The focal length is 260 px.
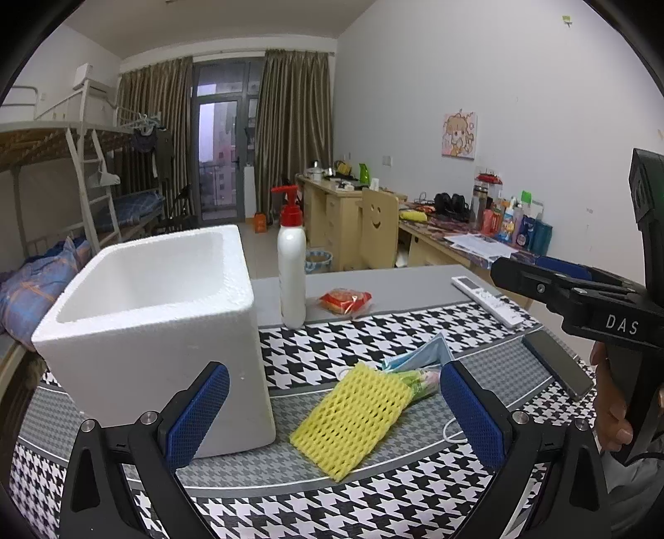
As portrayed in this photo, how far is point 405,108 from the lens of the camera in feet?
5.401

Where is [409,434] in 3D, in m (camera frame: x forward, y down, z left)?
(0.225, 0.150, -0.078)

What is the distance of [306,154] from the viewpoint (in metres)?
3.378

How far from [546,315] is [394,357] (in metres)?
1.080

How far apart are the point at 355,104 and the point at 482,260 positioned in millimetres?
2746

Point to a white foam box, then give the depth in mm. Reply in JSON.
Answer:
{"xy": [158, 319], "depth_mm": 112}

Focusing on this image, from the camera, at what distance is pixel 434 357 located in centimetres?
30.0

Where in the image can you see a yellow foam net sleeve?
[353,417]

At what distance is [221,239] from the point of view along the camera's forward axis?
0.245m

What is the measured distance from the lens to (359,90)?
2.287 meters

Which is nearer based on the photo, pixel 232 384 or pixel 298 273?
pixel 232 384

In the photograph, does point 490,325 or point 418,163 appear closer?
point 490,325

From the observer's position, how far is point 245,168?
329.4cm

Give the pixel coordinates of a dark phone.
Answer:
(558, 363)

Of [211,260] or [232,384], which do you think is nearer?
[232,384]

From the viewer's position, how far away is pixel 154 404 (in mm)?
130

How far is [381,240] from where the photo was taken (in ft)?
3.943

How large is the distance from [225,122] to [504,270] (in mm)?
4063

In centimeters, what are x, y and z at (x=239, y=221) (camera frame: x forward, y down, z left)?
(366.5, -104.1, 145.9)

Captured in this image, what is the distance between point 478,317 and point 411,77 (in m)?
2.061

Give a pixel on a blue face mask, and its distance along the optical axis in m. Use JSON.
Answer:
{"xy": [419, 357], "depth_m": 0.284}

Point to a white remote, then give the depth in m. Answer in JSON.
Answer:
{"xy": [488, 299], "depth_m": 0.443}

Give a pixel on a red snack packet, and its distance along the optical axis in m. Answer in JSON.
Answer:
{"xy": [345, 299], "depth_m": 0.410}
